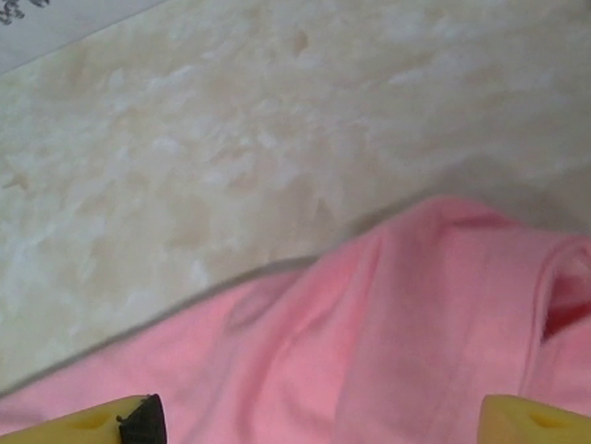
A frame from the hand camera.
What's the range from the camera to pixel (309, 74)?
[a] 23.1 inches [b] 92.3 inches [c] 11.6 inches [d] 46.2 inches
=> c
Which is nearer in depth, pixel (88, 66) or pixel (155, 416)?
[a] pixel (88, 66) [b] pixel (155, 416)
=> b
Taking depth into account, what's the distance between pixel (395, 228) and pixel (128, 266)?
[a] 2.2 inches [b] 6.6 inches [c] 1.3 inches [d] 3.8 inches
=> b
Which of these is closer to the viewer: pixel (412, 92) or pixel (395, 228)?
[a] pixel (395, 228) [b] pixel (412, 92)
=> a
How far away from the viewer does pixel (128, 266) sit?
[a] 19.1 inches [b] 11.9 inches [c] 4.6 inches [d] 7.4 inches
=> b
